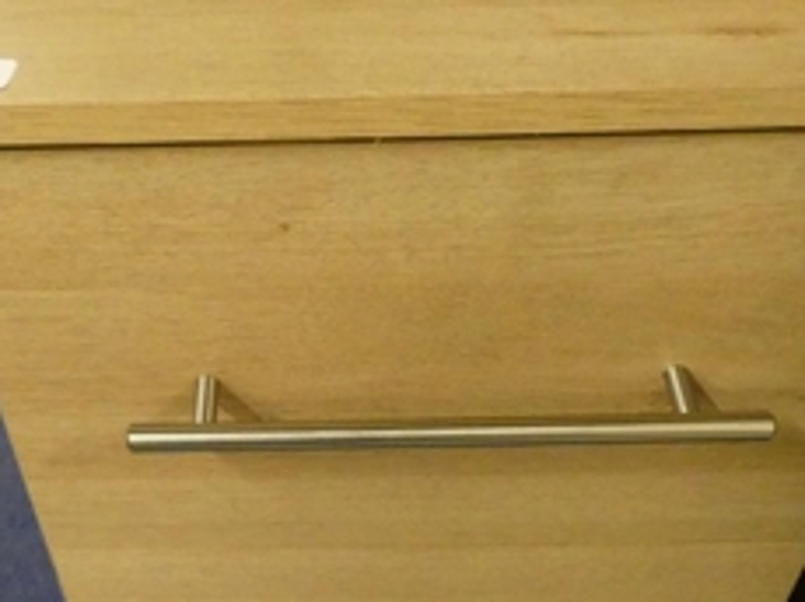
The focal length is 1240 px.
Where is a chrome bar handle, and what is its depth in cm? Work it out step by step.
Position in the image: (463, 435)
Edges: (127, 435), (771, 421)
Apparent size = √((771 − 127)² + (435 − 421)²) = 644 px
Real size ≈ 27.5 cm
Distance from the camera = focal length × real size / apparent size = 1240 × 27.5 / 644 = 53.0 cm
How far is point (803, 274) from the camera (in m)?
0.511
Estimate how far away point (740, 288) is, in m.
0.514
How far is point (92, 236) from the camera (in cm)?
50.2
